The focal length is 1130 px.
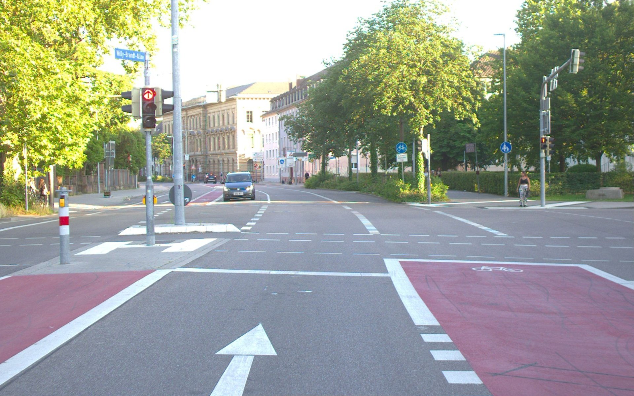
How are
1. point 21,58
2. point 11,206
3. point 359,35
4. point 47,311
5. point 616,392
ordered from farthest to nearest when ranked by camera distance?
point 359,35
point 11,206
point 21,58
point 47,311
point 616,392

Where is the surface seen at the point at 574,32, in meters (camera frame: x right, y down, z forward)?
(13.70, -8.46, 59.69)

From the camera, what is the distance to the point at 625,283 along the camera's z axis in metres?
16.6

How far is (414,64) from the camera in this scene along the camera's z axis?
57.0 meters

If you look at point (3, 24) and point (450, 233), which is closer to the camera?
point (450, 233)

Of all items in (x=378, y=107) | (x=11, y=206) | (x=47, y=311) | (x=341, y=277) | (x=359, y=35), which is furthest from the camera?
(x=359, y=35)

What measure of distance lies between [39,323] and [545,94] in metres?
49.3

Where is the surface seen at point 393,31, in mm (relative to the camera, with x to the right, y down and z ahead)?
(3888, -8013, 56109)

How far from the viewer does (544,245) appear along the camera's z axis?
25187 mm

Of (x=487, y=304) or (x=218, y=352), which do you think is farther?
(x=487, y=304)

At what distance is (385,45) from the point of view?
180 feet

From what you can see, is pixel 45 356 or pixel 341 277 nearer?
pixel 45 356

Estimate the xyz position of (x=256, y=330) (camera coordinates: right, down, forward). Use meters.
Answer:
(-0.55, 1.30, 10.80)

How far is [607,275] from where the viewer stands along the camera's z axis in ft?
58.8

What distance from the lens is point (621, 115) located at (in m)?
56.2

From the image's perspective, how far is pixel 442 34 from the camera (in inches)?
2257

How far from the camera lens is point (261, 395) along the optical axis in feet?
25.7

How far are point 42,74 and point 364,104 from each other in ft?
89.1

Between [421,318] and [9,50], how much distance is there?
31208 mm

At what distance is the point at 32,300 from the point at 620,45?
48.0 meters

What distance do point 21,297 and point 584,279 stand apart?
27.5 feet

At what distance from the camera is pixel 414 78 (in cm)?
5596

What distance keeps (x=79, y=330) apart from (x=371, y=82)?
46.8 m
